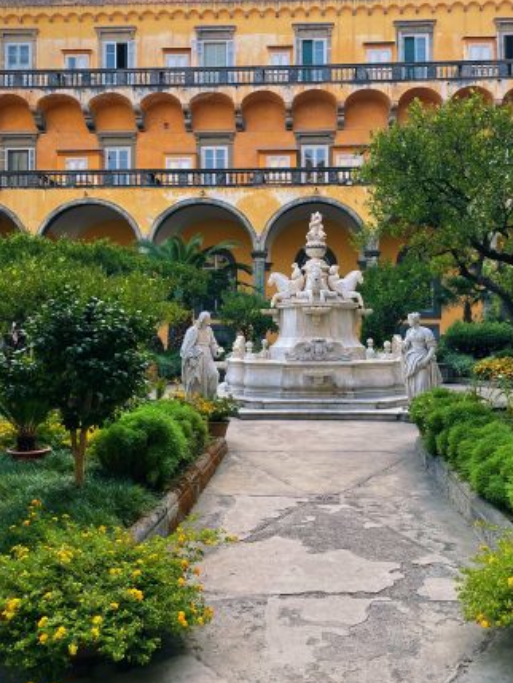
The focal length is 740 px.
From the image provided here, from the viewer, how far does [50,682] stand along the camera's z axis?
3706mm

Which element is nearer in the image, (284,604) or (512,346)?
(284,604)

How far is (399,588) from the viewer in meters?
5.08

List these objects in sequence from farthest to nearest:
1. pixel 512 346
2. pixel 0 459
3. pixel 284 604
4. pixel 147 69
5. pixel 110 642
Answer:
pixel 147 69, pixel 512 346, pixel 0 459, pixel 284 604, pixel 110 642

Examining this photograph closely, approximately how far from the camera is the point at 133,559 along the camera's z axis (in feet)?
13.7

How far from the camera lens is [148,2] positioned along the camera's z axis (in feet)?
106

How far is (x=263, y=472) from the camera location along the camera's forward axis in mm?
8915

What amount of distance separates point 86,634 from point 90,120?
3087cm

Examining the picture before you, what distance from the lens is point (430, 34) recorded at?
31.1 m

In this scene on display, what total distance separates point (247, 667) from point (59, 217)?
87.4 feet

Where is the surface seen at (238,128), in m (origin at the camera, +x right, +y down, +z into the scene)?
(-0.80, -9.30, 31.63)

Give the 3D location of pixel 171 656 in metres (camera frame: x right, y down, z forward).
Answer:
(-0.45, 1.67, 4.07)

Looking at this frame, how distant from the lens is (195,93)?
30.8 metres

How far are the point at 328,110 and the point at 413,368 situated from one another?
21079mm

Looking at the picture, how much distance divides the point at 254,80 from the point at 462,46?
9246 millimetres

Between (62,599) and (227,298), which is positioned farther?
(227,298)

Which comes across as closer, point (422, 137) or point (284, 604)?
point (284, 604)

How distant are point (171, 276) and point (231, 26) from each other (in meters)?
15.5

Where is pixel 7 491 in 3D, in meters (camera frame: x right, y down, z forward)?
(-2.00, 1.19, 6.10)

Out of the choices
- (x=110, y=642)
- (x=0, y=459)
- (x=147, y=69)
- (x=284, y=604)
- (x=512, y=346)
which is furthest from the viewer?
(x=147, y=69)

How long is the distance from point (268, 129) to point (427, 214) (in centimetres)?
2258

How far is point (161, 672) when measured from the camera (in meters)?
3.87

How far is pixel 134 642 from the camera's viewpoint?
3.69 metres
